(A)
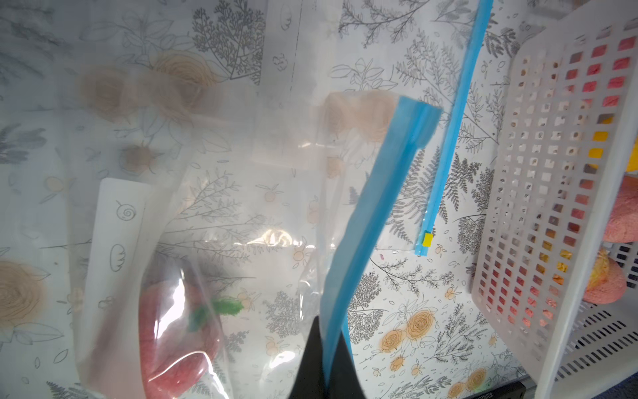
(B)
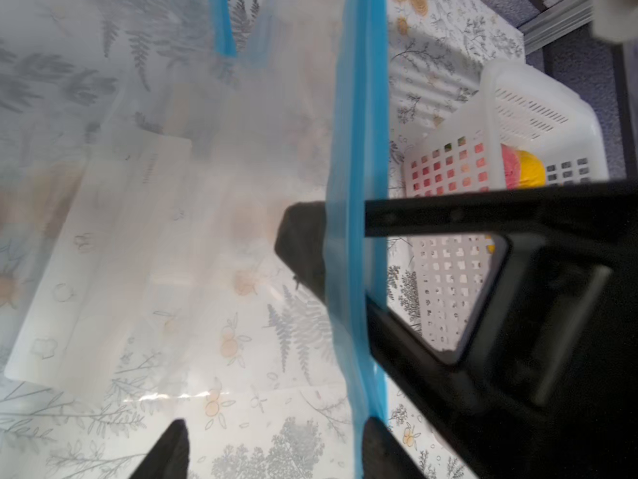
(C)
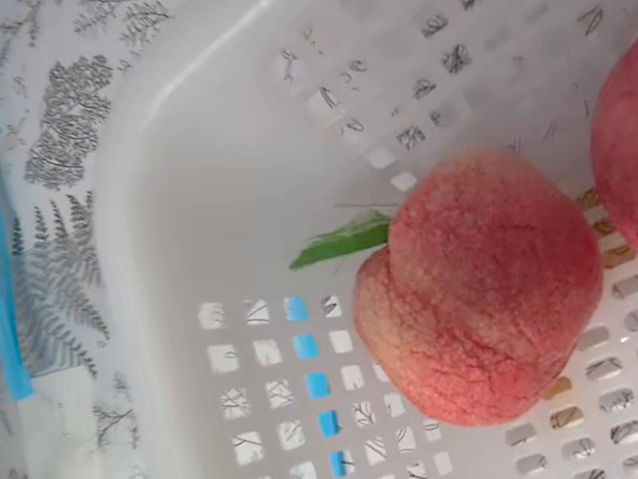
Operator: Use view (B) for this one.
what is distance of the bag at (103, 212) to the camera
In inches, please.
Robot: 6.8
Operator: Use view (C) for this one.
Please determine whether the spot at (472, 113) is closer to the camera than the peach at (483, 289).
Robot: nope
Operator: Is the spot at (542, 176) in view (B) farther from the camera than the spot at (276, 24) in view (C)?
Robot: yep
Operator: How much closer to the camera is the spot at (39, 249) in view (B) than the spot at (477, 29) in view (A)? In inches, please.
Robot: 2.0
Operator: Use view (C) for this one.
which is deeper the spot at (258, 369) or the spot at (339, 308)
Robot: spot at (339, 308)
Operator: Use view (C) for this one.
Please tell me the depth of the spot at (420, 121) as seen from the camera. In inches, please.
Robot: 6.8
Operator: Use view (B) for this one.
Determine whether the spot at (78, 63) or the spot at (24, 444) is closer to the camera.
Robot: spot at (24, 444)
